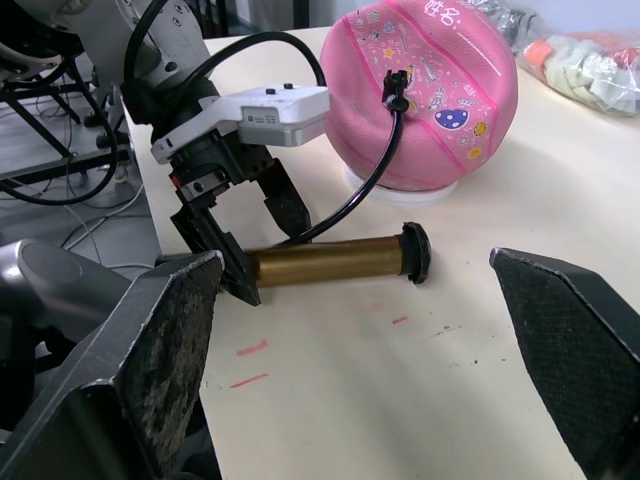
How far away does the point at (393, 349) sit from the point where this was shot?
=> 24.1 centimetres
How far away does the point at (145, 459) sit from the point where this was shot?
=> 6.1 centimetres
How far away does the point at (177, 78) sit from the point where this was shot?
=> 23.0 centimetres
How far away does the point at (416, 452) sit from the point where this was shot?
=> 19.6 centimetres
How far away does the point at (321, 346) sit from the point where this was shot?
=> 24.1 centimetres
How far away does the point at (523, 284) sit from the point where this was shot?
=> 8.8 centimetres
